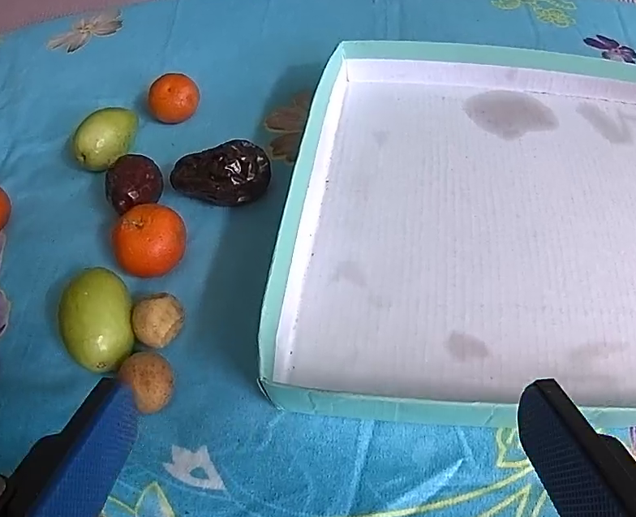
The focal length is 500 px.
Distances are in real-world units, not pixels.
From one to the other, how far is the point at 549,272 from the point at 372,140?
0.126 metres

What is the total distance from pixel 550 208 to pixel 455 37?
17.7 cm

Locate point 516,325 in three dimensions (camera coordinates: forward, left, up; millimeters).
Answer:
(206, -87, -30)

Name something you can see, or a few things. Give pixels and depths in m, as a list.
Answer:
- teal tray (511, 284): 0.218 m
- large green fruit (96, 317): 0.206 m

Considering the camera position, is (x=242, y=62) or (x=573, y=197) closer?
(x=573, y=197)

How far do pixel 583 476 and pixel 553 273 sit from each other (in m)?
0.159

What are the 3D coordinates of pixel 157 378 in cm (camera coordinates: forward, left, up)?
(19.8, 6.7, -5.1)

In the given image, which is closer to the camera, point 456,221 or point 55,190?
point 456,221

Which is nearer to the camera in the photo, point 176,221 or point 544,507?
point 544,507

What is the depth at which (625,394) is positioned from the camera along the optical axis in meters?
0.179

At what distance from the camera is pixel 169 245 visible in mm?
236

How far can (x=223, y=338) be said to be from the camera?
0.731 ft

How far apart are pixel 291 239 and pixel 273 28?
24.2 centimetres

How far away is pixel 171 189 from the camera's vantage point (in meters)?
0.283

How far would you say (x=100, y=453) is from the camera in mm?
90

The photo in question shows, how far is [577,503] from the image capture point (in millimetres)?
76

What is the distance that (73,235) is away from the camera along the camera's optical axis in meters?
0.270

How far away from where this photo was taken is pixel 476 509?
6.52 inches
